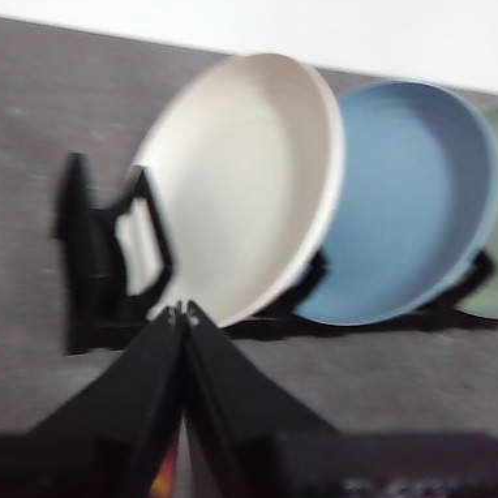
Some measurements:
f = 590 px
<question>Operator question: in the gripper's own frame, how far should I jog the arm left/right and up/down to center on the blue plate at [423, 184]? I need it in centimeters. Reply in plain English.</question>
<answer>It's 18.5 centimeters right and 7.5 centimeters down.</answer>
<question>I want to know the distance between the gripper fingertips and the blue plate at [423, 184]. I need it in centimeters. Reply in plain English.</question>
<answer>The blue plate is 37.5 centimeters away.</answer>
